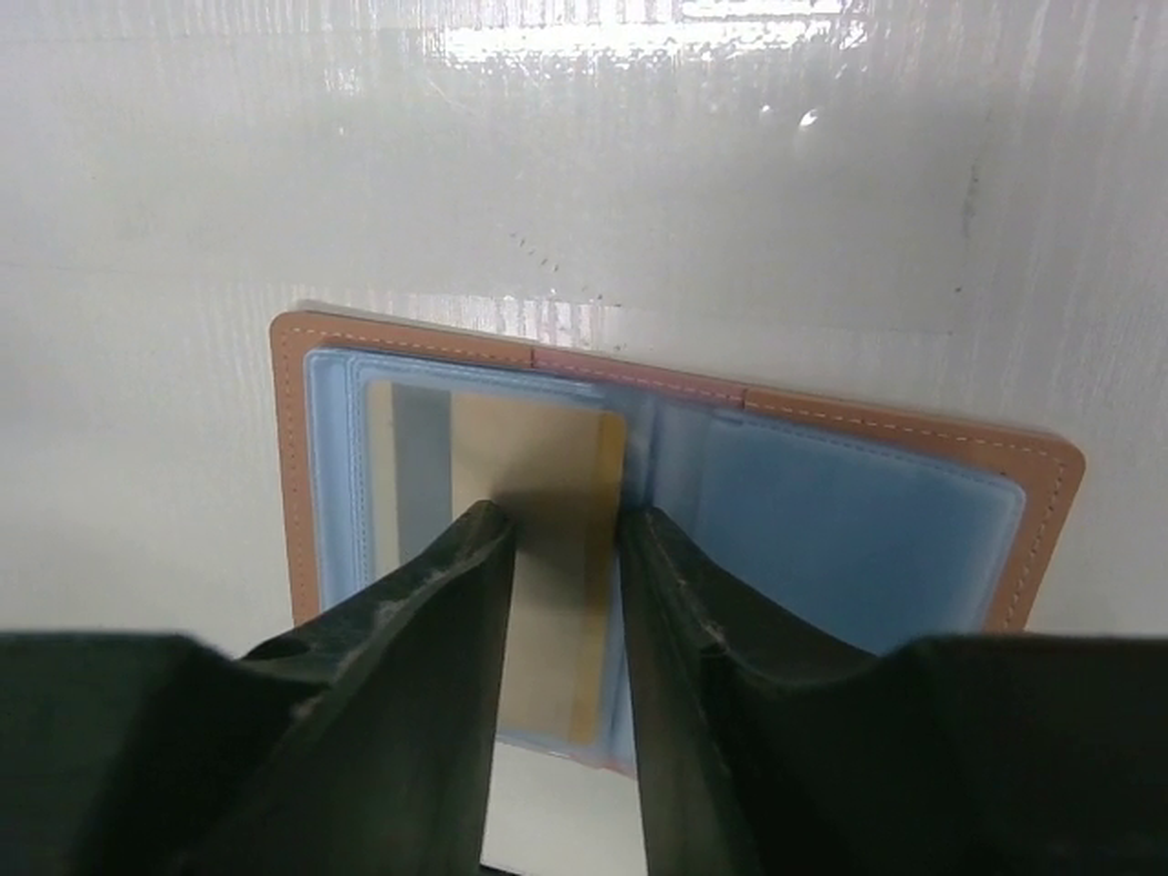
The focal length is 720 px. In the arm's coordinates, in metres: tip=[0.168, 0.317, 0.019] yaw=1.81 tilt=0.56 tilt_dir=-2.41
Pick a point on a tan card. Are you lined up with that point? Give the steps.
Tan card: at (546, 458)
Going straight down, the gripper lands at: (570, 517)
Offset right in the picture ≈ -0.005 m
Offset up in the picture ≈ 0.013 m
Picture right, in the arm's axes = (cos(yaw), sin(yaw)) = (cos(1.81), sin(1.81)) = (-0.237, 0.972)
Picture up, in the arm's axes = (-sin(yaw), cos(yaw)) = (-0.972, -0.237)
Move = offset right * picture right + offset up * picture up = -0.005 * (-0.237, 0.972) + 0.013 * (-0.972, -0.237) = (-0.011, -0.008) m
Target = tip + move = (0.168, 0.317) + (-0.011, -0.008) = (0.157, 0.309) m
Distance to move = sqrt((-0.011)^2 + (-0.008)^2) = 0.014 m
Lined up (within 0.02 m)? 0.014 < 0.02, so yes
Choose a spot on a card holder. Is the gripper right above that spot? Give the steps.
Card holder: at (840, 528)
Going straight down, the gripper lands at: (570, 517)
Offset right in the picture ≈ 0.054 m
Offset up in the picture ≈ 0.005 m
Picture right, in the arm's axes = (cos(yaw), sin(yaw)) = (cos(1.81), sin(1.81)) = (-0.237, 0.972)
Picture up, in the arm's axes = (-sin(yaw), cos(yaw)) = (-0.972, -0.237)
Move = offset right * picture right + offset up * picture up = 0.054 * (-0.237, 0.972) + 0.005 * (-0.972, -0.237) = (-0.018, 0.051) m
Target = tip + move = (0.168, 0.317) + (-0.018, 0.051) = (0.150, 0.368) m
Distance to move = sqrt((-0.018)^2 + 0.051^2) = 0.054 m
Lined up (within 0.02 m)? 0.054 >= 0.02, so no
